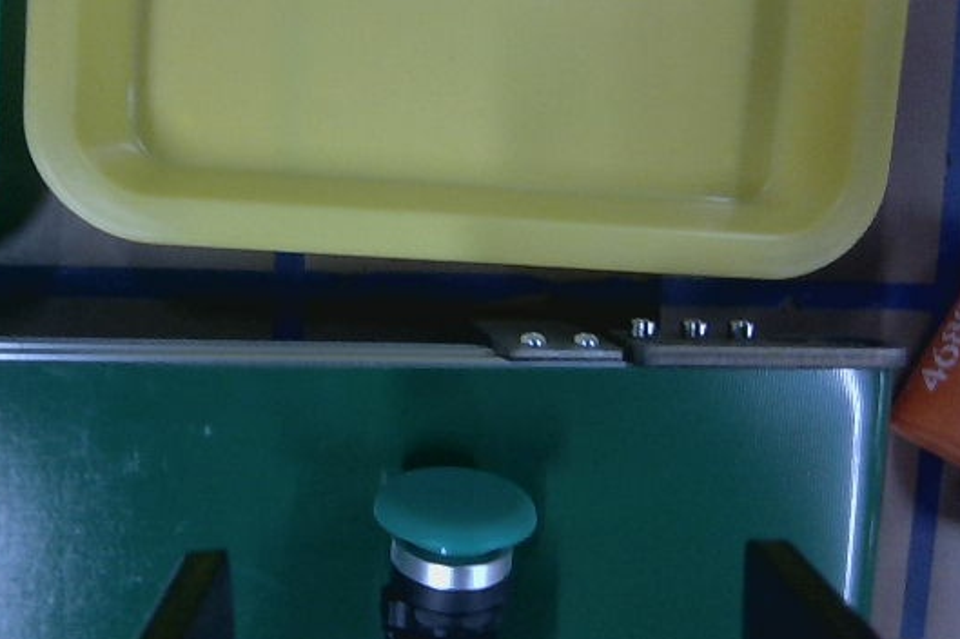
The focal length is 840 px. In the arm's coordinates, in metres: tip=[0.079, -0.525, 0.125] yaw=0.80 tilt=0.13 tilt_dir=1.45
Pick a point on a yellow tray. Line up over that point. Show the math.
Yellow tray: pixel (583, 46)
Going straight down, the gripper lands at: (442, 473)
Offset right in the image ≈ 0.057 m
Offset up in the image ≈ 0.124 m
Image right, in the arm's axes = (cos(yaw), sin(yaw)) = (cos(0.80), sin(0.80)) = (0.697, 0.717)
Image up, in the arm's axes = (-sin(yaw), cos(yaw)) = (-0.717, 0.697)
Move = offset right × image right + offset up × image up = 0.057 × (0.697, 0.717) + 0.124 × (-0.717, 0.697) = (-0.049, 0.127) m
New position = tip + move = (0.079, -0.525) + (-0.049, 0.127) = (0.030, -0.398) m
Length of the move = √((-0.049)² + 0.127²) = 0.136 m
Already lined up (within 0.02 m)? 0.136 ≥ 0.02, so no
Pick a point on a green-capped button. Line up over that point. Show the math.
Green-capped button: pixel (445, 512)
Going straight down, the gripper lands at: (442, 473)
Offset right in the image ≈ -0.001 m
Offset up in the image ≈ -0.006 m
Image right, in the arm's axes = (cos(yaw), sin(yaw)) = (cos(0.80), sin(0.80)) = (0.697, 0.717)
Image up, in the arm's axes = (-sin(yaw), cos(yaw)) = (-0.717, 0.697)
Move = offset right × image right + offset up × image up = -0.001 × (0.697, 0.717) + (-0.006) × (-0.717, 0.697) = (0.004, -0.005) m
New position = tip + move = (0.079, -0.525) + (0.004, -0.005) = (0.083, -0.530) m
Length of the move = √(0.004² + (-0.005)²) = 0.006 m
Already lined up (within 0.02 m)? 0.006 < 0.02, so yes
